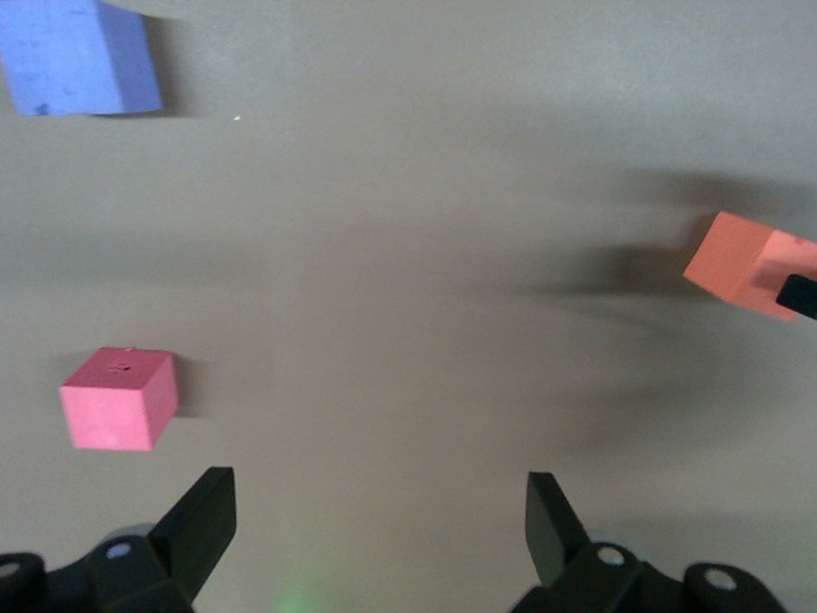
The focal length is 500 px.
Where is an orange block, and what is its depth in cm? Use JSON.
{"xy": [747, 261], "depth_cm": 36.6}
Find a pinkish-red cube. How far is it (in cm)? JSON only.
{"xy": [116, 399], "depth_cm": 37.8}
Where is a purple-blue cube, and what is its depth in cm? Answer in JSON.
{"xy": [77, 58], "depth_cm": 28.2}
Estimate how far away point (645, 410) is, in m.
0.482
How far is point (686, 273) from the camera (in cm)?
42.2
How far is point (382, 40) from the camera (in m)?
0.337
